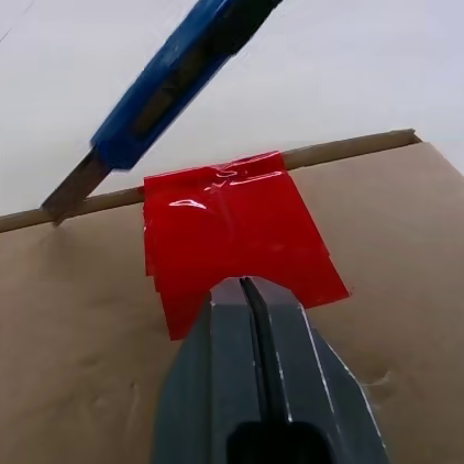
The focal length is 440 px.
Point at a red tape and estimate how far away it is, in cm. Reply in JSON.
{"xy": [238, 235], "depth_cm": 12.2}
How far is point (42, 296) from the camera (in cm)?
11.4
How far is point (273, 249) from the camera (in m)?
0.12
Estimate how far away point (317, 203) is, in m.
0.13
